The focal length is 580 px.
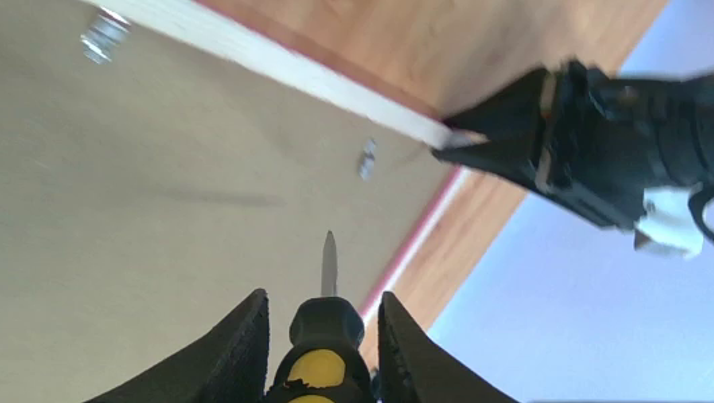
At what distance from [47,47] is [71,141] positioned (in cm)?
3.7

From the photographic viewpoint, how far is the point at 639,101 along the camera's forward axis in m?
0.30

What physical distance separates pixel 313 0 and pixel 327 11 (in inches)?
0.42

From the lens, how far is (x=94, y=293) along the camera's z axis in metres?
0.26

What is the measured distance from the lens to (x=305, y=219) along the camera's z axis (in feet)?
1.14

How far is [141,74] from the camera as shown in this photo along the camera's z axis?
0.706 ft

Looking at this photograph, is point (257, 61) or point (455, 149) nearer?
point (257, 61)

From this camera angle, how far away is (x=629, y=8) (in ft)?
1.71

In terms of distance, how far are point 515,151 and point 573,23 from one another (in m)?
0.18

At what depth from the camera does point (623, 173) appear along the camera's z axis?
0.31 m

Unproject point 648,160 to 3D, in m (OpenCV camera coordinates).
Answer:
(0.149, -0.021, 0.298)

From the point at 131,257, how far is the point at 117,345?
2.34 inches

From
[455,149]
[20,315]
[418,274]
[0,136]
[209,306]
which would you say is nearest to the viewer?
[0,136]

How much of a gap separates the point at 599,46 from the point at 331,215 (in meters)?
0.32

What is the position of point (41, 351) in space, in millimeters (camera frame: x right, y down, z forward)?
(-145, 69, 258)

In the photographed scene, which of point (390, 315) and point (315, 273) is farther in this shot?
point (315, 273)

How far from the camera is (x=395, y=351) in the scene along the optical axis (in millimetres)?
98

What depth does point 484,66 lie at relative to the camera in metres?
0.40

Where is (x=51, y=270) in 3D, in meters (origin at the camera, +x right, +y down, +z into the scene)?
(-0.127, 0.029, 0.237)

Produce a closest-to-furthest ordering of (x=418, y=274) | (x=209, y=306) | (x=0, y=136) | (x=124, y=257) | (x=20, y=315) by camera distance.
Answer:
(x=0, y=136), (x=20, y=315), (x=124, y=257), (x=209, y=306), (x=418, y=274)

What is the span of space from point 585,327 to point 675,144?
0.37 m

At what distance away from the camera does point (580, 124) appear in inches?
12.78

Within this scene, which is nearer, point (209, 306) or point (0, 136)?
point (0, 136)
